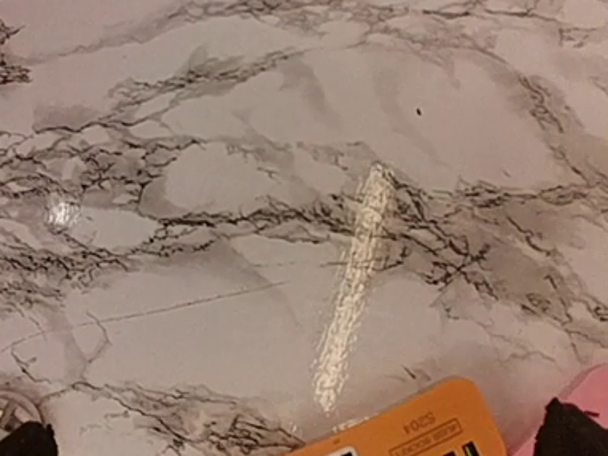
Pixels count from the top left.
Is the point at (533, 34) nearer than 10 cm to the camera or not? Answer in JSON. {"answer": false}
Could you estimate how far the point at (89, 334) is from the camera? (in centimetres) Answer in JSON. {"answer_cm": 29.8}
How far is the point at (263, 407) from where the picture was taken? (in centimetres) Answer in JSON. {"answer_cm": 27.4}
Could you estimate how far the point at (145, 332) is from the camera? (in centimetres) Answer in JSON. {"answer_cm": 29.4}
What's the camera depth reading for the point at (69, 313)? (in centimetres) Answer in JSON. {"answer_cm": 30.3}
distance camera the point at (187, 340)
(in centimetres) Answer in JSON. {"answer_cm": 28.9}
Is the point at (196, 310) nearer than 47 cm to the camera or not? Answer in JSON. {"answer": true}
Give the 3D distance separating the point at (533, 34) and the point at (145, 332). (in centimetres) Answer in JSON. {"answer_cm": 29.2}
